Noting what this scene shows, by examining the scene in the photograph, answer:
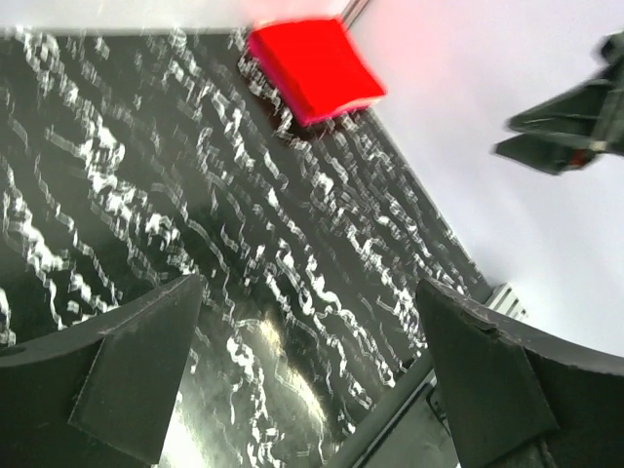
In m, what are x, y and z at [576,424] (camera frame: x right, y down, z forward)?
(0.043, 0.031, 0.062)

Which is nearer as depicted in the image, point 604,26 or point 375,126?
point 604,26

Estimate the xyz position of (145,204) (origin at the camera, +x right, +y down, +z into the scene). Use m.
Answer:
(-0.223, -0.044, 0.503)

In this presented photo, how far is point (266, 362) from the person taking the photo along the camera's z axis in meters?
0.503

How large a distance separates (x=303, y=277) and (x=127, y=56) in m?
0.437

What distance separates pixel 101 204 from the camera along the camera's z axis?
47.2 centimetres

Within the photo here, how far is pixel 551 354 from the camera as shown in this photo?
0.075 m

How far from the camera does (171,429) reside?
414mm

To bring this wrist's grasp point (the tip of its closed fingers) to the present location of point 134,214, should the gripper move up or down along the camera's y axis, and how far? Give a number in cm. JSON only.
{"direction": "up", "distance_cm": 5.0}

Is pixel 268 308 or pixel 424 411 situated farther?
pixel 424 411

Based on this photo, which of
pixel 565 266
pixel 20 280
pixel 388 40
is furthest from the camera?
pixel 388 40

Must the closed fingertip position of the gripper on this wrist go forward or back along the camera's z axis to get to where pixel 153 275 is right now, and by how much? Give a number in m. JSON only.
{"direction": "forward", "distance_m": 0.322}

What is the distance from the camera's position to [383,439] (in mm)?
549

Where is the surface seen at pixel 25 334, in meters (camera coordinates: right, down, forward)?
(-0.291, 0.098, 0.380)

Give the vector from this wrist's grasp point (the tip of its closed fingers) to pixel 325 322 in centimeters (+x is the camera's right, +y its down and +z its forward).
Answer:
(2.0, 10.9, 42.9)

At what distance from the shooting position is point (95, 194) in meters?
0.472

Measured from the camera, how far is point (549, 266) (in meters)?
0.812

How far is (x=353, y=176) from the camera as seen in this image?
0.750 metres

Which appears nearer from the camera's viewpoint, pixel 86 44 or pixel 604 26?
pixel 86 44

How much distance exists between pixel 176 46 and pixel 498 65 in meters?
0.602

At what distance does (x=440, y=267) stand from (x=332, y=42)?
53.6 centimetres

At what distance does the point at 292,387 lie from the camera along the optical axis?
508mm

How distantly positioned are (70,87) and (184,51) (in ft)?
0.689

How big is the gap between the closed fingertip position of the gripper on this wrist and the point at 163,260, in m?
0.386

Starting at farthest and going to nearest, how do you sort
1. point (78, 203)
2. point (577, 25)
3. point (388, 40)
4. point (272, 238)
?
1. point (388, 40)
2. point (577, 25)
3. point (272, 238)
4. point (78, 203)

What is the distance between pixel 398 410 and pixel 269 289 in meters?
0.276

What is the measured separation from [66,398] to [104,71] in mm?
610
